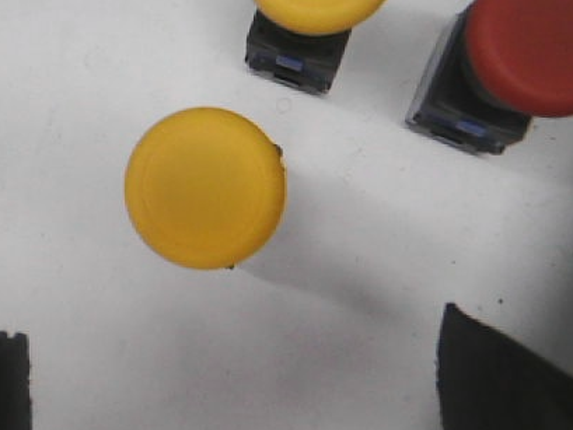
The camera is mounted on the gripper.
Operator: How far are the surface at (x=402, y=86) and the surface at (x=517, y=425) from each other? Use a full sentence.
Robot: A string stretched from the surface at (x=402, y=86) to the surface at (x=517, y=425) would measure 6.3 inches.
Operator: How far into the scene is the surface at (x=46, y=303), counting from the camera? Use a full sentence.
Robot: By my estimate, the surface at (x=46, y=303) is 9.1 inches from the camera.
Operator: Where along the depth axis is the surface at (x=28, y=119), counting from the camera? Use a full sentence.
Robot: The image puts the surface at (x=28, y=119) at a depth of 9.2 inches.
Operator: Straight-line distance, the surface at (x=324, y=156) to the surface at (x=28, y=119)? Use a full sentence.
Robot: The segment joining the surface at (x=324, y=156) and the surface at (x=28, y=119) has a length of 4.0 inches.
Operator: I'd like to know which is nearer the camera: the surface at (x=517, y=425) or the surface at (x=402, y=86). Use a full sentence.
Robot: When the surface at (x=517, y=425) and the surface at (x=402, y=86) are compared by distance to the camera, the closer is the surface at (x=517, y=425).
Operator: What's the depth of the surface at (x=324, y=156) in this frame? Use a full sentence.
Robot: Looking through the camera, the surface at (x=324, y=156) is about 9.3 inches away.
